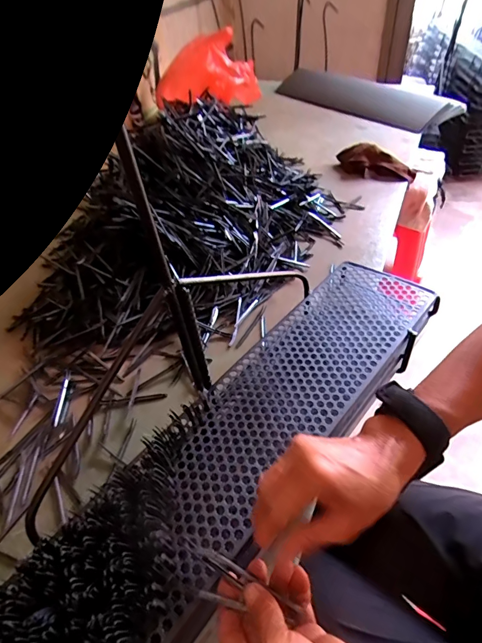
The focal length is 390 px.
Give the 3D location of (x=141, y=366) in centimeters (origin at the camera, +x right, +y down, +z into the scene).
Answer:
(-15.0, 6.8, 59.4)

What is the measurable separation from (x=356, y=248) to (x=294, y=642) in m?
0.629

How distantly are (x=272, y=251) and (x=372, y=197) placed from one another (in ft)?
0.932

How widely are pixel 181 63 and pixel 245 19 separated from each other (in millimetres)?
693

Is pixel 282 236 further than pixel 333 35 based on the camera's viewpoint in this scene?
No

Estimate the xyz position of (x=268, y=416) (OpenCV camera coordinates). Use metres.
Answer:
(0.030, 0.103, 0.424)

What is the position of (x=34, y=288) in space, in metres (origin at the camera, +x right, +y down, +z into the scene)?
(-0.384, -0.060, 0.735)

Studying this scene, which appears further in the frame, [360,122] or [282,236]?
[360,122]

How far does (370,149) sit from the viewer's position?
897mm

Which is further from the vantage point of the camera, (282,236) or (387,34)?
(387,34)

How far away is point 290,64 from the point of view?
65.73 inches

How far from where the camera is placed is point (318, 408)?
42.0 centimetres

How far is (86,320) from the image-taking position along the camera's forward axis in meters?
0.645

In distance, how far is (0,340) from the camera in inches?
26.21

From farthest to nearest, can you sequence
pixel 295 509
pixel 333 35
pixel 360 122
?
pixel 333 35 → pixel 360 122 → pixel 295 509

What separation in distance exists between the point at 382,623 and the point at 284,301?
1.450 ft

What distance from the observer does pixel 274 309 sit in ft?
2.136

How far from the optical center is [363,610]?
407mm

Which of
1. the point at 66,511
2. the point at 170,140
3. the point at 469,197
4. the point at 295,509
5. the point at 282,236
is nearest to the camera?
the point at 295,509

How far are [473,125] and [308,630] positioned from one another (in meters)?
1.875

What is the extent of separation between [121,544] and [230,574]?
0.298 ft

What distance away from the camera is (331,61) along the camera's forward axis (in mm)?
1618

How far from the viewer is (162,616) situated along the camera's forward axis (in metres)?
0.307
